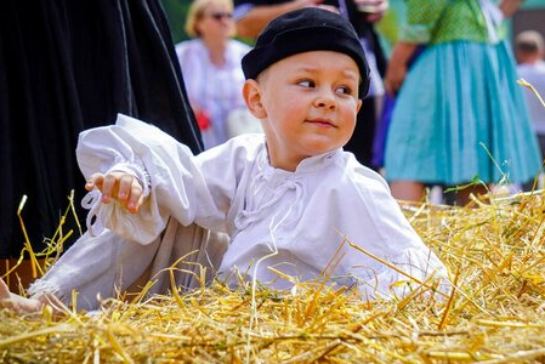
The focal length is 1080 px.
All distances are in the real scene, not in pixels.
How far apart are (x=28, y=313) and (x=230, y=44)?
232 inches

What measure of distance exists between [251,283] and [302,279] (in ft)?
0.63

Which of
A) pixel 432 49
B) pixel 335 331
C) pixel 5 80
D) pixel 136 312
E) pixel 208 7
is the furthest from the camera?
pixel 208 7

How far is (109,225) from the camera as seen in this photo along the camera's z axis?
267 centimetres

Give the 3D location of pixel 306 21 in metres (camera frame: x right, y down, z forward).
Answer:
(0.09, -0.42, 2.78)

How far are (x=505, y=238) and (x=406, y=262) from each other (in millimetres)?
546

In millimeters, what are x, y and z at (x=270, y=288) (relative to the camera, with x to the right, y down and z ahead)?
(-6, 251, 2549)

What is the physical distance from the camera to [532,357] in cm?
185

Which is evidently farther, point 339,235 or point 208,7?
point 208,7

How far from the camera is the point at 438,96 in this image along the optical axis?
5.07m

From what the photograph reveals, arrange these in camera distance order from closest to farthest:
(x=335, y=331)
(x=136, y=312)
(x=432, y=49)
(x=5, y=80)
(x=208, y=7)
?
(x=335, y=331)
(x=136, y=312)
(x=5, y=80)
(x=432, y=49)
(x=208, y=7)

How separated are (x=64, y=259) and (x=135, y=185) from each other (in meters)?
0.35

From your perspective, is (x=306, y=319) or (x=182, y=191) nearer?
(x=306, y=319)

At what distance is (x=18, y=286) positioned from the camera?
2.92 metres

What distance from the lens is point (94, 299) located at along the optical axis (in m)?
2.84

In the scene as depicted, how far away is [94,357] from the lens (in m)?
1.94

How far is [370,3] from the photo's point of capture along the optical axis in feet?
16.6

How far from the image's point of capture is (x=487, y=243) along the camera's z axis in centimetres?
281

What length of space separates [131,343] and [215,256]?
3.39ft

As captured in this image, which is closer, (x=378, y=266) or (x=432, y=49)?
(x=378, y=266)

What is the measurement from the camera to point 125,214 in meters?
2.68

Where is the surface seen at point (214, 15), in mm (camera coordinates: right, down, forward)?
(-426, -1222, 7900)

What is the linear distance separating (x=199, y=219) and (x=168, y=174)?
239mm
